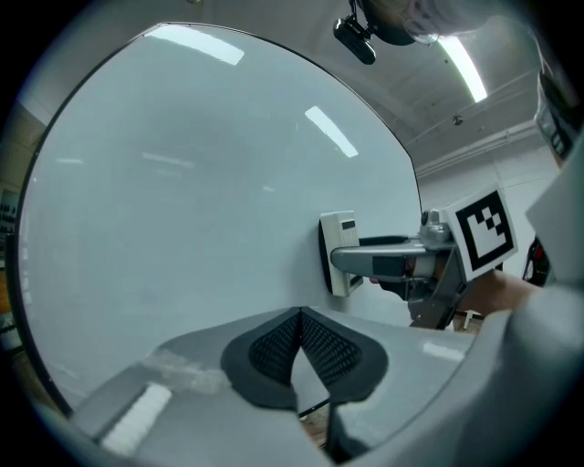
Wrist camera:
Can you tell how far point (210, 158) is from the camera? In inches, please.
=> 5.4 inches
Can you tell how far point (213, 188) is from the camera? In inches, please.
=> 5.4 inches
Please report the distance between the lens and point (203, 131). In inches, please.
=> 5.2 inches
Pick the nearer of point (370, 124) and point (280, 261).
=> point (280, 261)
Can you tell if point (224, 180) is more than 10 inches away from the camera?
=> nope
What's the depth of point (235, 296) in this frame? In inches, please.
=> 5.4 inches
